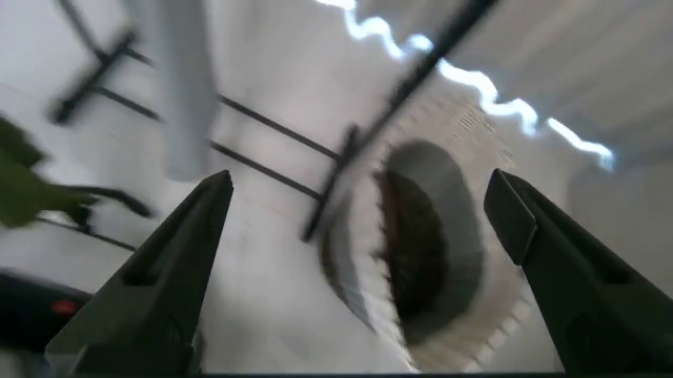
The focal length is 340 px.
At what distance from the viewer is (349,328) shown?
93.6cm

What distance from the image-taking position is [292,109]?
1059mm

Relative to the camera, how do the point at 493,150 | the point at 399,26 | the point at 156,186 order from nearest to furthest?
the point at 493,150, the point at 156,186, the point at 399,26

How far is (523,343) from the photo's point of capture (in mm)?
1089

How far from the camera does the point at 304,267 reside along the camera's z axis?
94.9 cm

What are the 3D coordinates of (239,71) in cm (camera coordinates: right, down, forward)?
(-29.1, -36.3, 105.1)

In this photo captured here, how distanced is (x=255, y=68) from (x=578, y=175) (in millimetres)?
1285

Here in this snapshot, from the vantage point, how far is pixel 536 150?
1335 millimetres

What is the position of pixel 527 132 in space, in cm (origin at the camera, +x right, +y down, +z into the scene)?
(76.6, -22.5, 134.4)

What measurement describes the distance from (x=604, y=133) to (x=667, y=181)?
30.5 cm

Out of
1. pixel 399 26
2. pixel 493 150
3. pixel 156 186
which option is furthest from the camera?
pixel 399 26

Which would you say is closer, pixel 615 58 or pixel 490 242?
pixel 490 242

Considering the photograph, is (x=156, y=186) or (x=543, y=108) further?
(x=543, y=108)

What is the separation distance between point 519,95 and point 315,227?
0.917 metres

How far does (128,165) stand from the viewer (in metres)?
0.902

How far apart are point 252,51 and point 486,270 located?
0.919 meters

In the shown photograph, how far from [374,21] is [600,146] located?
40.60 inches

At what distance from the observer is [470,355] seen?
1.847ft

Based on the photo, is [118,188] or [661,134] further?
[661,134]

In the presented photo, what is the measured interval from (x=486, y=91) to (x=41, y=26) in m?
1.432

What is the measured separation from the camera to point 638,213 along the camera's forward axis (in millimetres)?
1090

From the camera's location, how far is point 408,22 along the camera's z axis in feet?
3.723

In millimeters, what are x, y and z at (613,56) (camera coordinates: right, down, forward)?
(845, -404, 1016)
